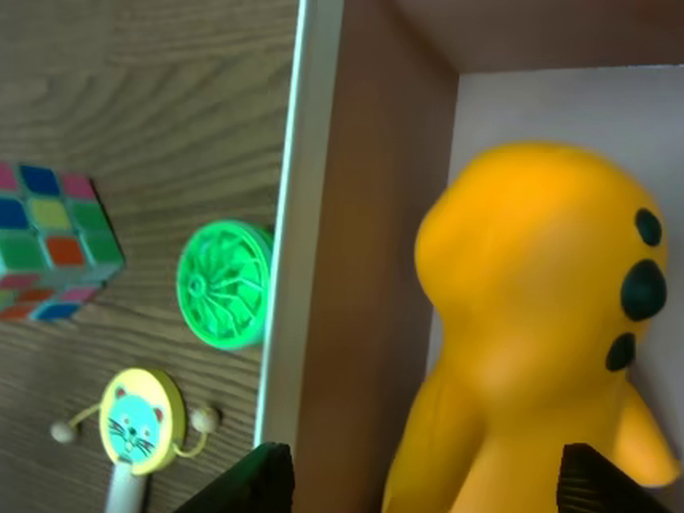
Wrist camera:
Operator: What is the up/down distance the TCP must travel in the tool frame to align with the orange toy seen at (541, 336) in meters? Positive means down.
Robot: -0.012
Operator: Left or right: which way must the jaws travel to line up with the orange toy seen at (541, 336)?
Robot: right
Operator: How far forward must the end effector still travel before its fingertips draw level with the orange toy seen at (541, 336) in meters?
Robot: 0.030
